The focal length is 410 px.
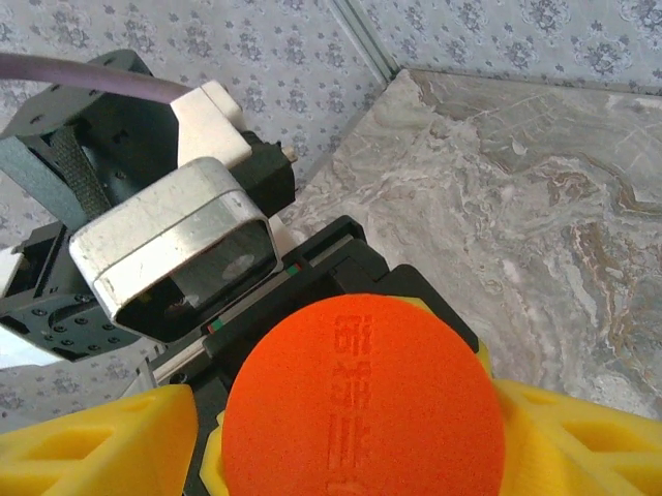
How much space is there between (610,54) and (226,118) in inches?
21.08

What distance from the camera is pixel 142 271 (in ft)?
0.29

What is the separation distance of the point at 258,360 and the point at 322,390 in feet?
0.04

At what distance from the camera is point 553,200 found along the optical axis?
1.523 ft

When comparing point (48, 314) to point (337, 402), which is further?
point (48, 314)

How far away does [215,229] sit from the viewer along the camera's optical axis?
9.1cm

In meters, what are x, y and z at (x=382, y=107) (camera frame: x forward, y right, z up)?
(0.762, 0.094, 0.266)

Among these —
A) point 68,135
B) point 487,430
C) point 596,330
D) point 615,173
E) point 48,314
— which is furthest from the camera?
point 615,173

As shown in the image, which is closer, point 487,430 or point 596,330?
point 487,430

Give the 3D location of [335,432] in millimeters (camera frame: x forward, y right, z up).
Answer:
(67, 1, -31)

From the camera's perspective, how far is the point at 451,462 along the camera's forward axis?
6.5 cm

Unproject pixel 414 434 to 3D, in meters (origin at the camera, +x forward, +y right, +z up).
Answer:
(0.067, 0.014, -0.031)

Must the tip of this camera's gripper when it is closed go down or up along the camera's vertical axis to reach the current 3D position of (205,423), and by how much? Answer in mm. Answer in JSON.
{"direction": "down", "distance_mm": 24}

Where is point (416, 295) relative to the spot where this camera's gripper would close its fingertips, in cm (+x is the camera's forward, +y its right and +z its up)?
(4.7, 2.8, 1.9)

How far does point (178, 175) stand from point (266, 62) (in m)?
0.70

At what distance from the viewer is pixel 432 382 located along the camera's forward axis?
0.231 ft

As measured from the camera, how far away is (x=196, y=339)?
15.0cm

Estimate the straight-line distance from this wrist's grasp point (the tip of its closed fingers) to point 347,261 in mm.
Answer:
65

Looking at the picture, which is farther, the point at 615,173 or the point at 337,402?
the point at 615,173

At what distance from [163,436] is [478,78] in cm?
70.0

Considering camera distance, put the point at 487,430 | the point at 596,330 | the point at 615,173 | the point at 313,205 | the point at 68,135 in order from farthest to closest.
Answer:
the point at 313,205 > the point at 615,173 > the point at 596,330 > the point at 68,135 > the point at 487,430

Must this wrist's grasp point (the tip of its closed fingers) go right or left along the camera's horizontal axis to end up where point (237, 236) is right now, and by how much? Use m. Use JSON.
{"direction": "left", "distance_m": 0.024}

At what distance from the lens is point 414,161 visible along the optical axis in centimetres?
63.7

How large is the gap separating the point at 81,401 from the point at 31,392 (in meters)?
0.09

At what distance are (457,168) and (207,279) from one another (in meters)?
0.53

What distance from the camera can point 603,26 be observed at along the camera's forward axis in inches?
17.52

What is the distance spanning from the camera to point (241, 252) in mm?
104
